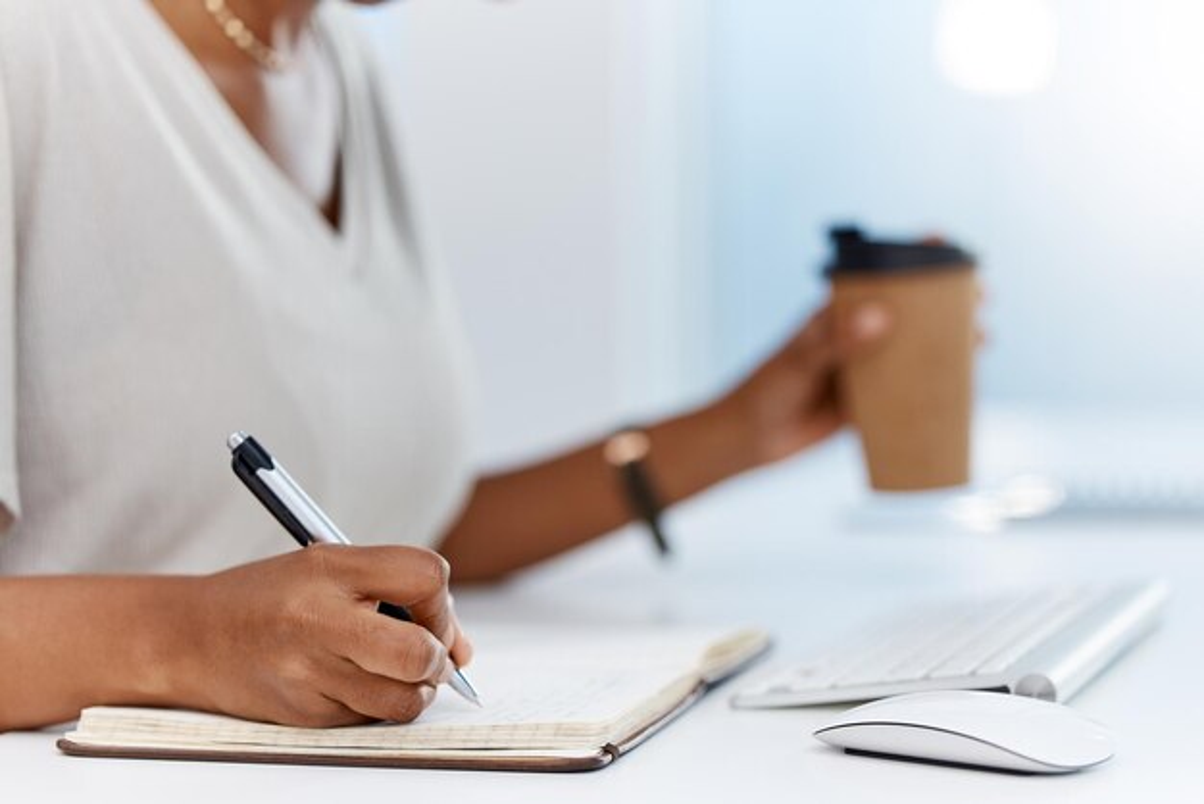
Query: Any idea how far point <539, 483> is from the paper coffee cup seen at <910, 358>?
[a] 1 foot [b] 2 feet
Result: [a]
Query: 3 feet — is the white keyboard seen at <976, 647> closer than that to the camera?
[a] No [b] Yes
Result: [a]
Query: Depth of the computer mouse seen at <974, 733> from the viewer?
[a] 4 feet [b] 6 feet
Result: [a]
Query: Give me the direct distance from the computer mouse seen at <974, 733> to point <345, 160>. In feet, please.
Result: 2 feet
Query: whats closer to the camera the paper coffee cup seen at <910, 358> or the open notebook seen at <508, 731>
[a] the open notebook [b] the paper coffee cup
Result: [a]
Query: I'd like the distance from the camera to the black plastic lid seen at <889, 254>.
[a] 5 feet [b] 9 feet
Result: [a]
